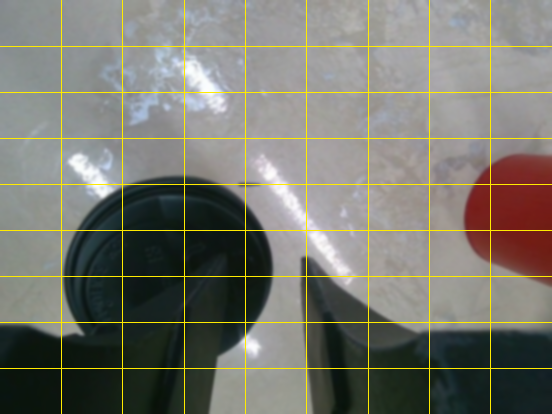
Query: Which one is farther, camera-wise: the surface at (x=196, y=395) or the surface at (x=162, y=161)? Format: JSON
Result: {"estimate": "surface at (x=162, y=161)"}
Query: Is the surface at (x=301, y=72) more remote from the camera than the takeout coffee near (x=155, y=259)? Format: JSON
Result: {"estimate": true}
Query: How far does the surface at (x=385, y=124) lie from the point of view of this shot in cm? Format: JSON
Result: {"estimate_cm": 27.5}
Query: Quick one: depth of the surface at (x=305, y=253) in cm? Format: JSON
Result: {"estimate_cm": 28.2}
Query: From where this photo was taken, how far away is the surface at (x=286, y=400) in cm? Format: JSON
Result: {"estimate_cm": 30.3}
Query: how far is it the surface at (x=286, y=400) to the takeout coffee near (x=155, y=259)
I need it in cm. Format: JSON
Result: {"estimate_cm": 22.9}
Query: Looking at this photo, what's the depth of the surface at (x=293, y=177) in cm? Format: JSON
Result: {"estimate_cm": 26.8}
